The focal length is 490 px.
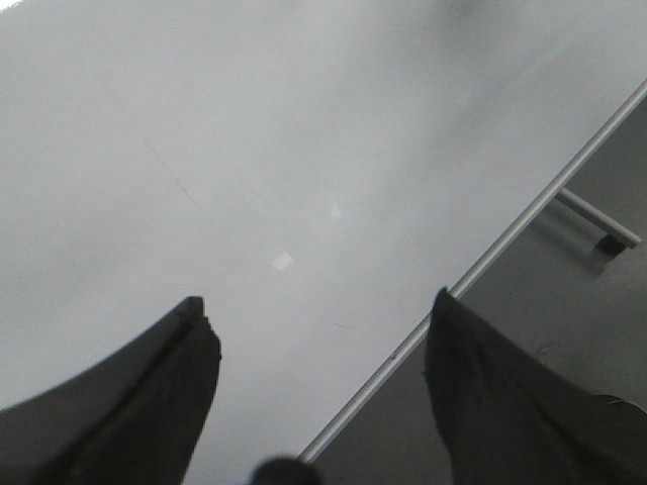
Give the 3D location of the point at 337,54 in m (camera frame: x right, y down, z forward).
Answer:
(0.009, -0.112, 0.335)

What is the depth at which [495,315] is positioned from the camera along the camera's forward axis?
116.9cm

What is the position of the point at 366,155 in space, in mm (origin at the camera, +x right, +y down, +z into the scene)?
(31, -49, 371)

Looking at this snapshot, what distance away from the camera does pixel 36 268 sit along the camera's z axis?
10.54 inches

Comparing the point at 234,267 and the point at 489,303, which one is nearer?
the point at 234,267

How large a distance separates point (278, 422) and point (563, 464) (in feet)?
1.19

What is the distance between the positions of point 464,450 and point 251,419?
0.32 m

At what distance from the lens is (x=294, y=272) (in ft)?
1.20

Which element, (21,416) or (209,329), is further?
(209,329)

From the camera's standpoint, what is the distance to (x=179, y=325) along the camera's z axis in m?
0.10

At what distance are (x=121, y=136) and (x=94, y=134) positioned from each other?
0.01 meters

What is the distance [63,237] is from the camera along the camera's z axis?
0.27 metres

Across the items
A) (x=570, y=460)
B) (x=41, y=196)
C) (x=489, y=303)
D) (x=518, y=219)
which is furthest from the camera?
(x=489, y=303)

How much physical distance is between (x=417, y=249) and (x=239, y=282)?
6.58 inches

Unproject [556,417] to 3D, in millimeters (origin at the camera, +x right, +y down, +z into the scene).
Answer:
(33, 28, 70)

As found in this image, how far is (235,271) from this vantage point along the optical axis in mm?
336

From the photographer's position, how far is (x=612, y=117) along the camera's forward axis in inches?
20.90

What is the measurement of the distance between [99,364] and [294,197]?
0.879 feet

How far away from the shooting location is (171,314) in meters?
0.10

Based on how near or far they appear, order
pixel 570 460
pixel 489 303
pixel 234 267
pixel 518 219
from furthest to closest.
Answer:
pixel 489 303 > pixel 518 219 > pixel 234 267 > pixel 570 460

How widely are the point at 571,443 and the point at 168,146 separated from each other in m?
0.27

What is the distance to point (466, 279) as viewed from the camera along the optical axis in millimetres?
477

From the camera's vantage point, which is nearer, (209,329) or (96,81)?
(209,329)
